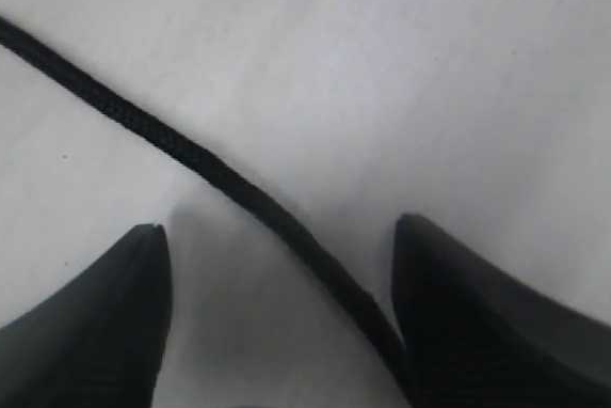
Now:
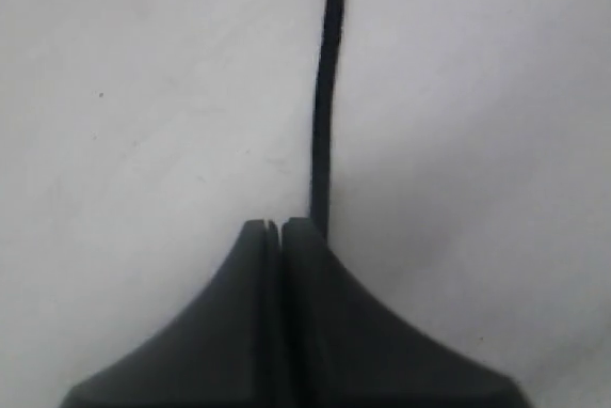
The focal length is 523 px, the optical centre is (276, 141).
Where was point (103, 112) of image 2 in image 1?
out of view
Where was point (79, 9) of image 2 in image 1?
out of view
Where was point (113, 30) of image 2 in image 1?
out of view
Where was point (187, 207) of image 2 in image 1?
out of view
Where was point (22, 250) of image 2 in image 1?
out of view
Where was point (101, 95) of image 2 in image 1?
out of view
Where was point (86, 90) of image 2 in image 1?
out of view
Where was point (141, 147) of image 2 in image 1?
out of view
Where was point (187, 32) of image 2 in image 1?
out of view
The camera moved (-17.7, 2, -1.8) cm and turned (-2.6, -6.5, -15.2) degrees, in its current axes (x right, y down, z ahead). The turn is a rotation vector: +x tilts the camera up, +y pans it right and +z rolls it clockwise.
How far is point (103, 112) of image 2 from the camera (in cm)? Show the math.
Match in image 1: out of view, so can't triangulate
Estimated depth ≈ 19.8 cm
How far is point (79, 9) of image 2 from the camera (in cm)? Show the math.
Match in image 1: out of view, so can't triangulate
Estimated depth ≈ 20.3 cm
